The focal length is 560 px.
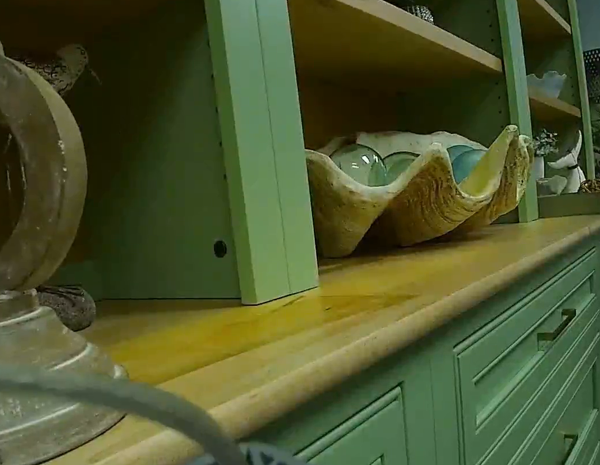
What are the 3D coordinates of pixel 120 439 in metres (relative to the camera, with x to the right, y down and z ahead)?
(-0.067, 0.077, 0.198)

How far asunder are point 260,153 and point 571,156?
5.185 ft

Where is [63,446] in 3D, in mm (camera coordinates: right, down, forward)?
(-85, 76, 186)

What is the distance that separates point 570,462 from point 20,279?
97.2cm

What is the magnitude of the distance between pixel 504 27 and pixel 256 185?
95.9cm

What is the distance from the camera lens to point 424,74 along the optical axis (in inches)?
46.39

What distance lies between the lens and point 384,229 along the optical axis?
0.875m

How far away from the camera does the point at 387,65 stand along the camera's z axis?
1.053 meters

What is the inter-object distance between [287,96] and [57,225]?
0.380 meters

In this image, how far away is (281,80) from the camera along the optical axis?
1.806 ft

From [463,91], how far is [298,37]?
23.54 inches

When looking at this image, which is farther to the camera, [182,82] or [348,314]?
[182,82]

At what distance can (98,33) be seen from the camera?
0.566 m

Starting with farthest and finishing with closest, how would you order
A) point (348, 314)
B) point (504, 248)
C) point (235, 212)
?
point (504, 248), point (235, 212), point (348, 314)

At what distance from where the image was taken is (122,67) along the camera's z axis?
57.0 cm

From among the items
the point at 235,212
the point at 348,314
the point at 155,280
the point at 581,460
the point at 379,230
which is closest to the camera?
the point at 348,314

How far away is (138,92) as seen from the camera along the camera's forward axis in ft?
1.845

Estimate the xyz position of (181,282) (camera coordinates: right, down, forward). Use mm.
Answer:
(-120, 50, 567)

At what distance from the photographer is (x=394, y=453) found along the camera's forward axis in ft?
1.315

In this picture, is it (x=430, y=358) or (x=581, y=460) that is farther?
(x=581, y=460)

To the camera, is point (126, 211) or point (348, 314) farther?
point (126, 211)

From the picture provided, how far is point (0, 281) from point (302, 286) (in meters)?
0.363

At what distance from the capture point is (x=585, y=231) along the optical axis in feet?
2.976
